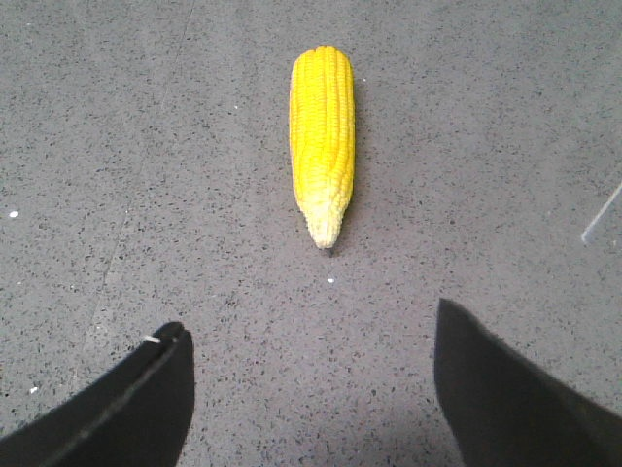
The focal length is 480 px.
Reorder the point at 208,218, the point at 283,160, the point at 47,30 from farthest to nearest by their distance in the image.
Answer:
the point at 47,30, the point at 283,160, the point at 208,218

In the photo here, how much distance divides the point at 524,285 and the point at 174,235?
241 mm

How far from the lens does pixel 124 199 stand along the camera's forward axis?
0.354 meters

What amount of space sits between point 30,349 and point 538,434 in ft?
0.981

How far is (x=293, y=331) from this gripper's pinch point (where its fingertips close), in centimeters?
18.6

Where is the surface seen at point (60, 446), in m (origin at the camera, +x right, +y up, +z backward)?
(-0.034, -0.031, -0.067)

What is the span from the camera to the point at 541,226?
0.349 metres

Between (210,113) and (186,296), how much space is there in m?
0.173

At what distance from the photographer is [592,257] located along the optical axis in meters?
0.335

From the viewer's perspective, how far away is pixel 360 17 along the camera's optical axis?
1.636ft

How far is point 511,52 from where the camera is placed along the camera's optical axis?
0.469 metres

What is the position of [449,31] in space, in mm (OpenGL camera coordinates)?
(143, 192, -487)

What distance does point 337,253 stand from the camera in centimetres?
33.3

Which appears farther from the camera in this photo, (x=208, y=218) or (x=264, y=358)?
(x=208, y=218)

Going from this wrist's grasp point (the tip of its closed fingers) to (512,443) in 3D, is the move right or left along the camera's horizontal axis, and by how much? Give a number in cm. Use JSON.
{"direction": "right", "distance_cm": 3.1}

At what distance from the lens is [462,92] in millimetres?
433

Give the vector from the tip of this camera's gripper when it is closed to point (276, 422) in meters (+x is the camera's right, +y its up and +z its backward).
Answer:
(-0.020, -0.079, -0.151)

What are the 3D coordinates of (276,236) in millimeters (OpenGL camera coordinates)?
(-22, -10, -340)

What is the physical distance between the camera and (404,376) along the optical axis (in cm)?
28.4

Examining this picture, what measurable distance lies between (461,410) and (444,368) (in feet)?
0.036

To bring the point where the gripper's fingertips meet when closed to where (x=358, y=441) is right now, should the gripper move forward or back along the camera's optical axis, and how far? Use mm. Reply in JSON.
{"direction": "forward", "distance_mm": 147}

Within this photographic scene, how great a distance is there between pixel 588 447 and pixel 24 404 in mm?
294

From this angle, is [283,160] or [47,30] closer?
[283,160]

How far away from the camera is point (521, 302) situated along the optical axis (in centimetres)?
31.4

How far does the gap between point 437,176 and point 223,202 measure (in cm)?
16.7

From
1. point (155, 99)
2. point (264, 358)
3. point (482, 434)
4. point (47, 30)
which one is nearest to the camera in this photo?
point (482, 434)

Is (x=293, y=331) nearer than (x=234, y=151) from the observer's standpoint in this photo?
Yes
